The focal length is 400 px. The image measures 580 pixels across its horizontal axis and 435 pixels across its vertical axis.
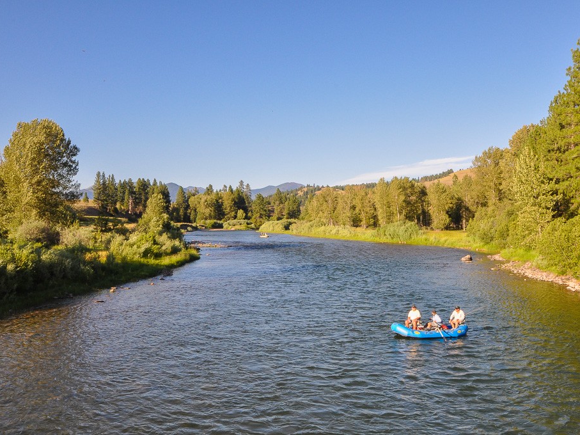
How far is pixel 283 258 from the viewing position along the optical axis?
78089 mm

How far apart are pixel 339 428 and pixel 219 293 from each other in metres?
28.3

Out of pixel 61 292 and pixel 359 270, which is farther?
pixel 359 270

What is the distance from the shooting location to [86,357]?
23666 mm

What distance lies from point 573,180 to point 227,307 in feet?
139

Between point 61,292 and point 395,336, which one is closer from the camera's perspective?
point 395,336

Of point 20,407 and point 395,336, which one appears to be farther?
point 395,336

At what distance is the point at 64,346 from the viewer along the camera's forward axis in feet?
83.9

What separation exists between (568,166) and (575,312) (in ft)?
77.2

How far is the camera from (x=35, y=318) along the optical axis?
102 feet

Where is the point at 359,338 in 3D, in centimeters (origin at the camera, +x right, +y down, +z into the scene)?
(470, 814, 2668)

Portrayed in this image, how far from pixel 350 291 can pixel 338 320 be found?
1172cm

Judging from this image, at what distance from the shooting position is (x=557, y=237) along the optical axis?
4188cm

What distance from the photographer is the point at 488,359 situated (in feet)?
74.0

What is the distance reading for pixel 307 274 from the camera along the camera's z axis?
5541cm

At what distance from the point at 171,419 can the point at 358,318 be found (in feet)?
59.8

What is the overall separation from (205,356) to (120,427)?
7.84 m

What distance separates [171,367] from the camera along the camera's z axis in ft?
72.9

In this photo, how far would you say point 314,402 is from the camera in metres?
18.0

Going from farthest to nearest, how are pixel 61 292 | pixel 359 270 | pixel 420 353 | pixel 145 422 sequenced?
pixel 359 270 > pixel 61 292 > pixel 420 353 > pixel 145 422

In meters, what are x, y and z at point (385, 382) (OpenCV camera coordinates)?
(4.83, 8.30, 19.89)

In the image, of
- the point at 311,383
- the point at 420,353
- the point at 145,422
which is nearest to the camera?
the point at 145,422

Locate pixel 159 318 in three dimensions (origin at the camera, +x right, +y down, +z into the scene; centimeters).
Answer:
(-1040, 806, 3234)
